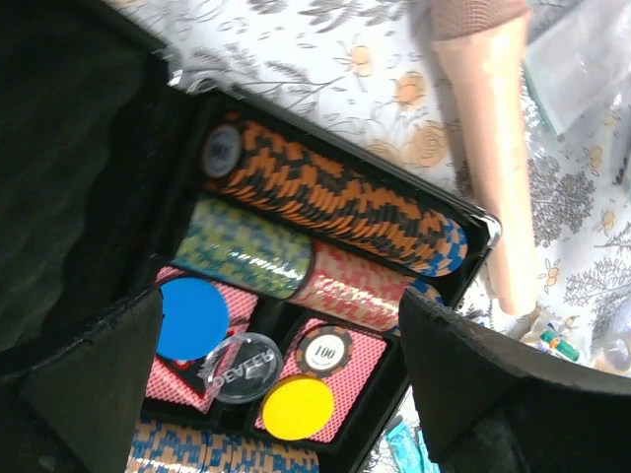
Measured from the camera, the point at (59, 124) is 15 cm away.
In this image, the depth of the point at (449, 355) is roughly 10 cm.
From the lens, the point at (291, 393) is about 28 cm away.
